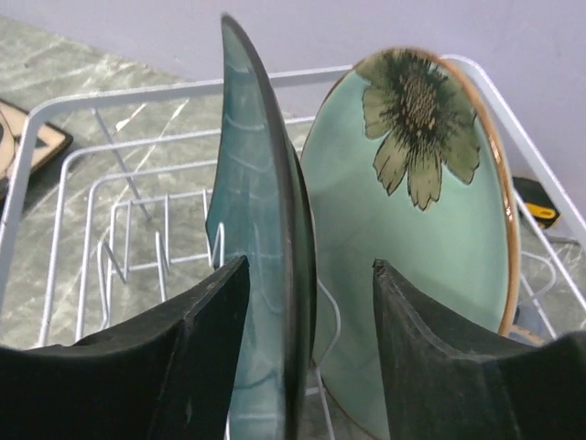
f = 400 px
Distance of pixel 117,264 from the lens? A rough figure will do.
Depth: 0.32m.

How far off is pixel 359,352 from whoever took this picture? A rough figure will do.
Maybe 0.22m.

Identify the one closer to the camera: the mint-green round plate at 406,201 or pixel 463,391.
Pixel 463,391.

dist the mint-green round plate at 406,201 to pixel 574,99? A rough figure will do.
approx 0.19m

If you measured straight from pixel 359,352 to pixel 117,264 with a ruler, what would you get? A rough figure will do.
approx 0.21m

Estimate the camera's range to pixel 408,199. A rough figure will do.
Pixel 408,199 sits about 0.20m away.

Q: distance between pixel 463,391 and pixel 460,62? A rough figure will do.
About 0.30m, straight-line.

